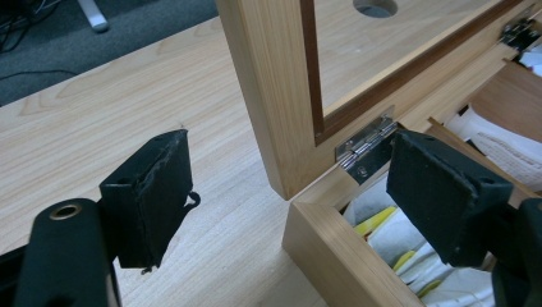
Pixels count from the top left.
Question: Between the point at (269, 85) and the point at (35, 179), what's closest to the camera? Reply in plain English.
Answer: The point at (269, 85) is nearer the lens.

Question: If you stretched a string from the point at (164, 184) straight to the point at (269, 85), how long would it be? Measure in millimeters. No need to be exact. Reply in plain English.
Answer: Approximately 40 mm.

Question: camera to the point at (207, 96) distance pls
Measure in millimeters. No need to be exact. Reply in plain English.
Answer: About 235 mm from the camera.

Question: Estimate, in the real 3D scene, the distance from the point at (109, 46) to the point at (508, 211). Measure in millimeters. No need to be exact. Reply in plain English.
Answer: Just about 1487 mm.

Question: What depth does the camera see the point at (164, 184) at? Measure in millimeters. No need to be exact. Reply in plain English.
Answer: That's 77 mm.

